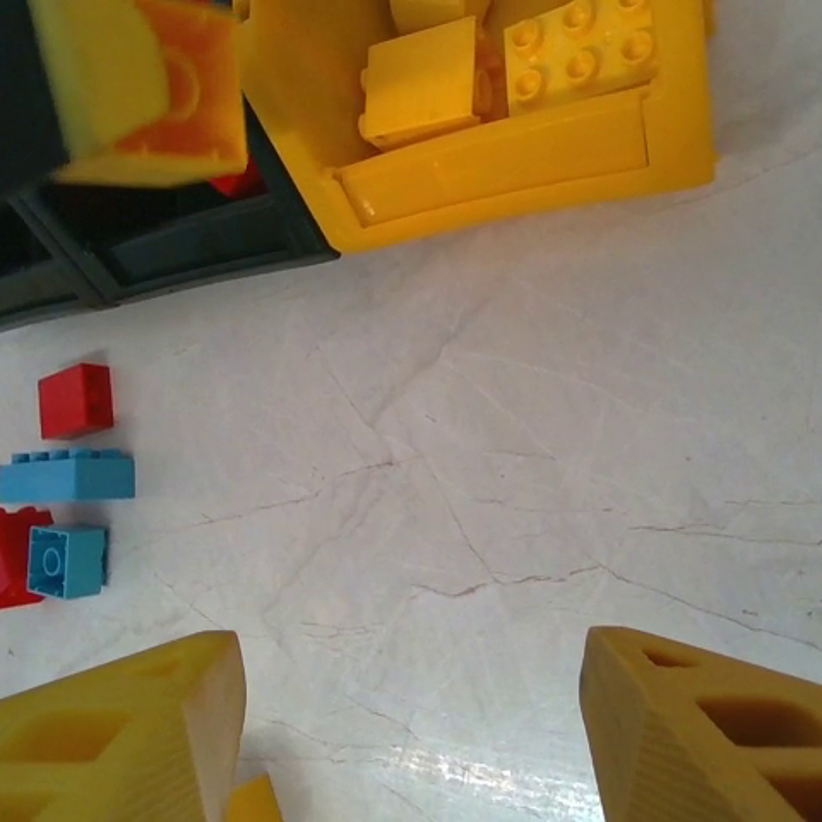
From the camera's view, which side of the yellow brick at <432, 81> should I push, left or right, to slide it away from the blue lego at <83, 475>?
left
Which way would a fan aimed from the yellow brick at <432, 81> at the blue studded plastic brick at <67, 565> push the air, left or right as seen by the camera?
left
